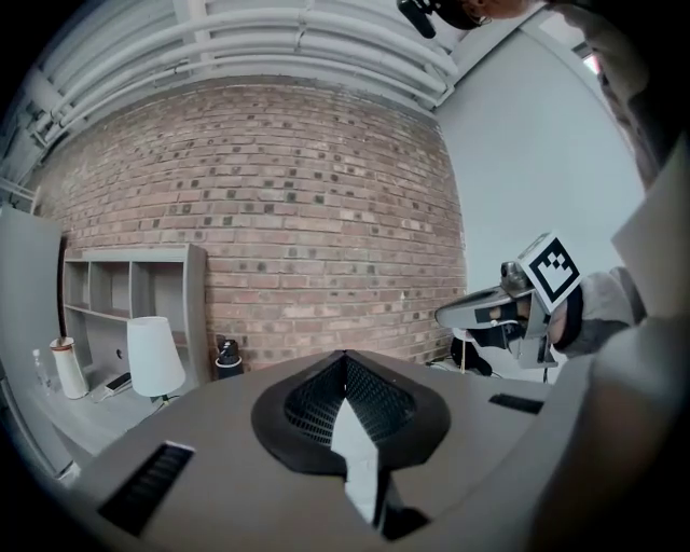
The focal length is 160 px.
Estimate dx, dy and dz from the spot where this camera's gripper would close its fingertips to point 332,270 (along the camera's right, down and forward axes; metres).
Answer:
(-0.055, -0.075, 0.551)

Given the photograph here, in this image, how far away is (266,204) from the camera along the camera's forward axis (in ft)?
1.94

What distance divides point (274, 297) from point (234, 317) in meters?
0.18

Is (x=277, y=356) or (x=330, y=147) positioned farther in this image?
(x=330, y=147)

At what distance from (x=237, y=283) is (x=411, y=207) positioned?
0.89 meters

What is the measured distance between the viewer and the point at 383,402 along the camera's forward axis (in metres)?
0.06

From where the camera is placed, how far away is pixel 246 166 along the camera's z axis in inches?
22.16

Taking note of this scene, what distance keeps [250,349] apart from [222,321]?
0.505 feet

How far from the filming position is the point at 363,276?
2.297 ft

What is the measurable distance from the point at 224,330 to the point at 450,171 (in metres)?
1.59

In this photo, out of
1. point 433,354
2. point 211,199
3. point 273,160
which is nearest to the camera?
point 211,199

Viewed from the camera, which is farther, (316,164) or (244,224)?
(316,164)

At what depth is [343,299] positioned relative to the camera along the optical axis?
0.67 meters

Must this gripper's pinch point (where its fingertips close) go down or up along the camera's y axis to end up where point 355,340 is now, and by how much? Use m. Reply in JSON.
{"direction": "down", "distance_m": 0.230}

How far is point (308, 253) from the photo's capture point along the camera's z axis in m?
0.64

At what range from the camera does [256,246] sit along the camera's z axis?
576 millimetres

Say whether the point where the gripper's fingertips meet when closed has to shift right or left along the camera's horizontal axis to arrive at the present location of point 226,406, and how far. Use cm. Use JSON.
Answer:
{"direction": "left", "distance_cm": 5.1}

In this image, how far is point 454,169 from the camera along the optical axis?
92.6cm

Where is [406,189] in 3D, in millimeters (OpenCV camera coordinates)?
(340, -468, 794)

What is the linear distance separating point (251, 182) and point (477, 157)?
131.8 centimetres

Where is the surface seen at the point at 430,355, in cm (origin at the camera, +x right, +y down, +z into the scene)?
(49.0, 45.4, 80.7)

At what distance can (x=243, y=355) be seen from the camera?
1.791ft

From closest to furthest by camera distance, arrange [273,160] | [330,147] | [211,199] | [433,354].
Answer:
[211,199], [273,160], [330,147], [433,354]

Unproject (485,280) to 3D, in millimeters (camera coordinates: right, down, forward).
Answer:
(840, 33, 791)

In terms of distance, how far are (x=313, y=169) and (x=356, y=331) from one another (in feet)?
2.44

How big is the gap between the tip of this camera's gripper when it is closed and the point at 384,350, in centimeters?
70.6

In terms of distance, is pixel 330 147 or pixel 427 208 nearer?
pixel 330 147
